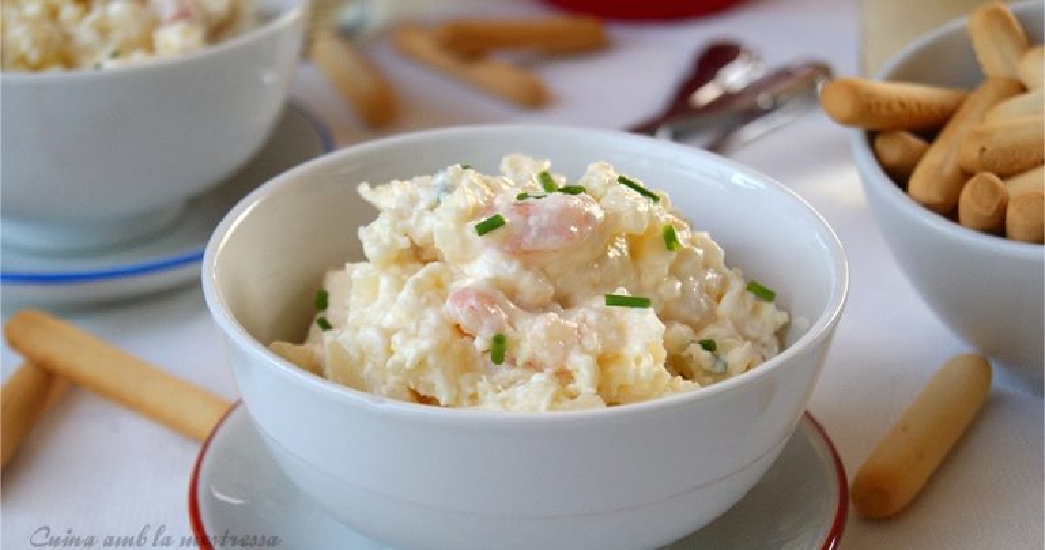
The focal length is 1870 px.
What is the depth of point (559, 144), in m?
0.435
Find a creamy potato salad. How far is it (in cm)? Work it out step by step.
Location: (534, 297)
Opposite edges: (321, 293), (770, 297)
Size in the image = sqrt((770 - 321)**2 + (297 - 293)**2) = 449 px
True size ~ 8.9 cm
Distance = focal length * true size / size in the image = 1870 * 8.9 / 449 = 37.1 cm
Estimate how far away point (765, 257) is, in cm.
40.9
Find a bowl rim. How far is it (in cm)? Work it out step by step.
Location: (517, 418)
Opposite edges: (202, 277), (844, 298)
Size in the image = sqrt((844 - 202)**2 + (298 - 277)**2) = 642 px
True size ~ 12.1 cm
Distance = focal length * true size / size in the image = 1870 * 12.1 / 642 = 35.2 cm
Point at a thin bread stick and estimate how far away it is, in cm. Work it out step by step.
Location: (523, 36)
Opposite edges: (434, 34), (604, 34)
Size in the image = 604 - 434 = 170 px
True size ~ 6.1 cm
Distance = focal length * true size / size in the image = 1870 * 6.1 / 170 = 67.1 cm
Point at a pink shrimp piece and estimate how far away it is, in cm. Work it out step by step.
Location: (550, 222)
Opposite edges: (500, 243), (602, 210)
Size in the image = sqrt((602 - 500)**2 + (243 - 210)**2) = 107 px
True size ~ 2.1 cm
Distance = focal length * true size / size in the image = 1870 * 2.1 / 107 = 36.7 cm
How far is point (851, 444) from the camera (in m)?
0.422
